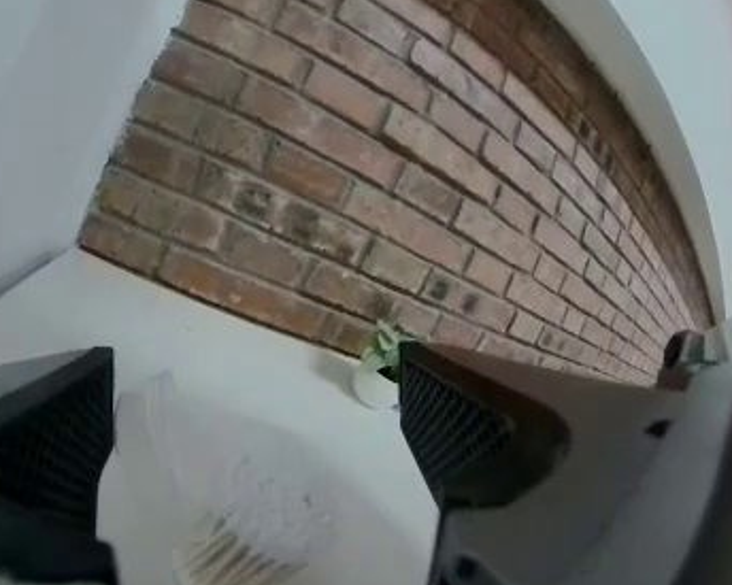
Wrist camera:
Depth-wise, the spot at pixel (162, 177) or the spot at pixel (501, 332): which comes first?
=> spot at pixel (162, 177)
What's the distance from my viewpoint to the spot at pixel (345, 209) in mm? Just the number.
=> 418
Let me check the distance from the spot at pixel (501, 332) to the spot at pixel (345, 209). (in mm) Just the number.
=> 413
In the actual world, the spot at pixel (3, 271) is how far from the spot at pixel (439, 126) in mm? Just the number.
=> 554
